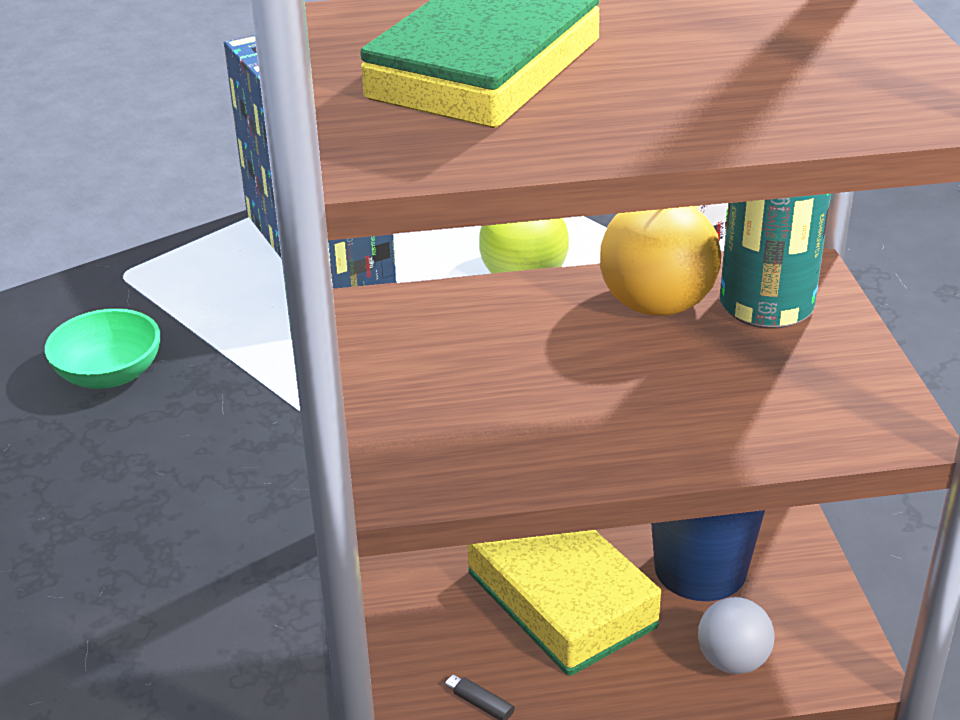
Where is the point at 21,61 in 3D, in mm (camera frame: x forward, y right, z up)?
(3345, -1074, 699)

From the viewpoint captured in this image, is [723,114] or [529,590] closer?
[723,114]

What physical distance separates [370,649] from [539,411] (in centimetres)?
20.0

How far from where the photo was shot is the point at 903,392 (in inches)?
29.15

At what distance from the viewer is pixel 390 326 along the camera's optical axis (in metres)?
0.799

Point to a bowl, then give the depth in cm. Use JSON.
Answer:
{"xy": [103, 348], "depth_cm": 110.8}

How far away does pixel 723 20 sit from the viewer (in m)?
0.698

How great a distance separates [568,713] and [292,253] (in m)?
0.356

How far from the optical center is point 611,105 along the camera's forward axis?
0.626 m

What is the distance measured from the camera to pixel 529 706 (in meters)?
0.801

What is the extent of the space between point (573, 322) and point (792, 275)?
4.81 inches

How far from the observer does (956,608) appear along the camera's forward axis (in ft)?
2.444

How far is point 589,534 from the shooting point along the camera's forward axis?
0.866 metres

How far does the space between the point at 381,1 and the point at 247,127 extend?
485mm

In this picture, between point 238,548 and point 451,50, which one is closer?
point 451,50

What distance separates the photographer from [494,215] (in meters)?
0.575

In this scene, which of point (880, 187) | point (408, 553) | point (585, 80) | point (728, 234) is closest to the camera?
point (880, 187)

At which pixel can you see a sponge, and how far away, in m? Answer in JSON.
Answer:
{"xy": [568, 594], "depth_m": 0.826}

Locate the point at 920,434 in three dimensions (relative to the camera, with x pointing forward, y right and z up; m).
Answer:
(0.713, 0.220, -0.037)
